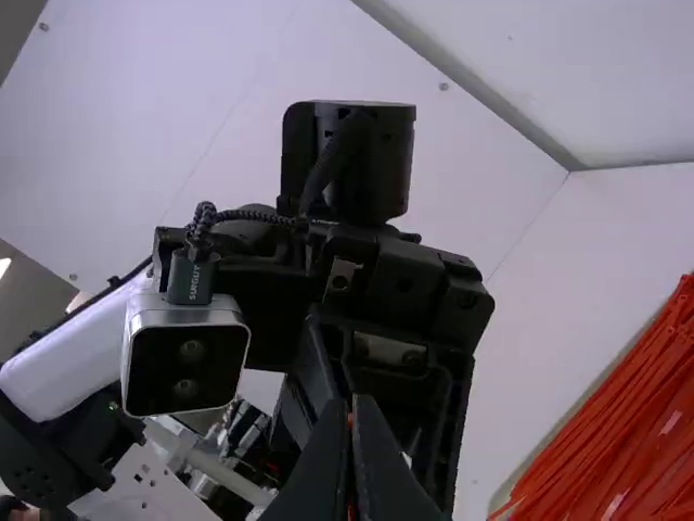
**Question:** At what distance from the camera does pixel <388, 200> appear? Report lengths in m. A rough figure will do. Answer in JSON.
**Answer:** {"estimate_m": 0.22}

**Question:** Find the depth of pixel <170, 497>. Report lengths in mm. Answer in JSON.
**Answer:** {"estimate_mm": 387}

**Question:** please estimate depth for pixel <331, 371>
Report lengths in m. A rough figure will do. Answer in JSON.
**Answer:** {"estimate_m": 0.14}

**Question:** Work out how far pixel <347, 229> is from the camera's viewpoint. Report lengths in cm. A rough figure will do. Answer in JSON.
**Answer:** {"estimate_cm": 17}

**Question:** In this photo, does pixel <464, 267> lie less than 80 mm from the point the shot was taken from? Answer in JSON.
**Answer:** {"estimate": false}

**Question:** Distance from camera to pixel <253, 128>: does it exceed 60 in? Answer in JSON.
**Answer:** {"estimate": false}

